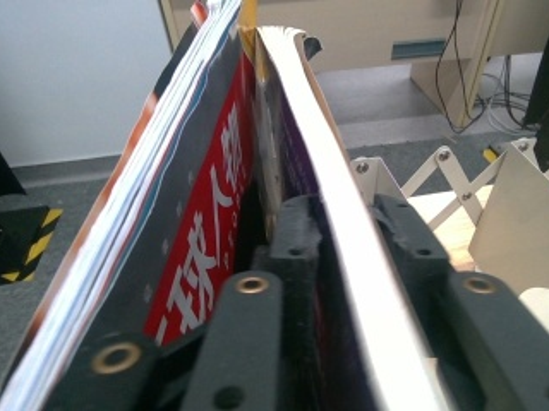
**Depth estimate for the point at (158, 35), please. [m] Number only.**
1.288

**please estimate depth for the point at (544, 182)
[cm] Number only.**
24.8

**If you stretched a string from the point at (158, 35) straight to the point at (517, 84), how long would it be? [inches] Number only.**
64.7

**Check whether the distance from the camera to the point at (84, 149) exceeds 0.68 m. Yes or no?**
Yes.

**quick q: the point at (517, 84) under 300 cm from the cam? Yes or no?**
Yes.

